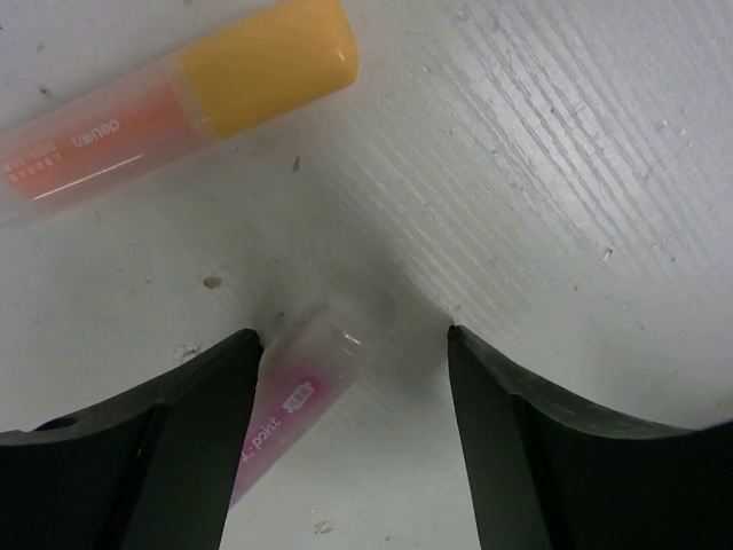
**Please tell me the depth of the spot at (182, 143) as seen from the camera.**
11.5 cm

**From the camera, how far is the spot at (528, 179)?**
13.2 cm

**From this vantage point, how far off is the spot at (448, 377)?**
15.4 cm

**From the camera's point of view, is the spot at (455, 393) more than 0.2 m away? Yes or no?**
no

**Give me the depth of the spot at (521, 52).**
12.1 cm

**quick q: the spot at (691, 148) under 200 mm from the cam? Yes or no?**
yes

